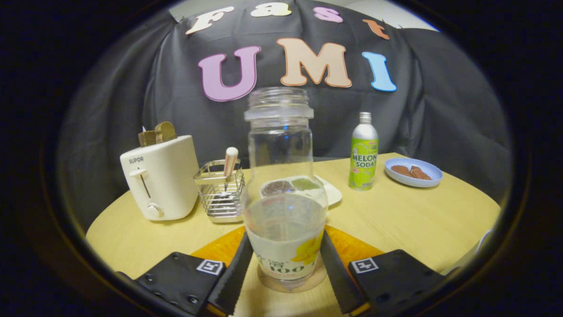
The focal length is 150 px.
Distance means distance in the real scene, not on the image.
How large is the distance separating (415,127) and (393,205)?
0.76m

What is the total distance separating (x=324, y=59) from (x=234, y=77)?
1.389 feet

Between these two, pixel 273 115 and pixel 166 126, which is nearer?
pixel 273 115

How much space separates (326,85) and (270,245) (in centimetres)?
70.2

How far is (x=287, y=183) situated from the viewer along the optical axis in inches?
3.49

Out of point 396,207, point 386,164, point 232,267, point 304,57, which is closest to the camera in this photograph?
point 232,267

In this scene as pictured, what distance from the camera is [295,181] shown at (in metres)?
0.09

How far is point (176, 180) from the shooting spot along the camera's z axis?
0.23m

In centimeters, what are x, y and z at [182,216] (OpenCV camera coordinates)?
(-19.8, 12.7, 23.4)

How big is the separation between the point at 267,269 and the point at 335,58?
85.7 centimetres

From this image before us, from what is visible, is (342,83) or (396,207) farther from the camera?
(342,83)

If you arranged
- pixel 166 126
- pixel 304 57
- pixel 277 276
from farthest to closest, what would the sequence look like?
pixel 304 57 → pixel 166 126 → pixel 277 276

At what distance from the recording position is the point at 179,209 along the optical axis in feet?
0.75

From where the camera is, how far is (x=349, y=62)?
0.56 meters

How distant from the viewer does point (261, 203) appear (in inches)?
3.46

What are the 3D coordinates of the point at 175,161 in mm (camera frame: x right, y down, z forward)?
(-200, 2, 238)

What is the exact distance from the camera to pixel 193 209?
281 millimetres

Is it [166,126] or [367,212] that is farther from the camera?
[166,126]

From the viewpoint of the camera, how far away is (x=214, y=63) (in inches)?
20.68

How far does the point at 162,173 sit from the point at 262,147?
9.06 inches

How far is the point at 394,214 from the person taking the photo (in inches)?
7.90

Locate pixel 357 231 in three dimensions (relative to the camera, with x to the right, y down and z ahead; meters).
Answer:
(0.112, 0.124, 0.182)

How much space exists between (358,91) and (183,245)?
0.86 meters
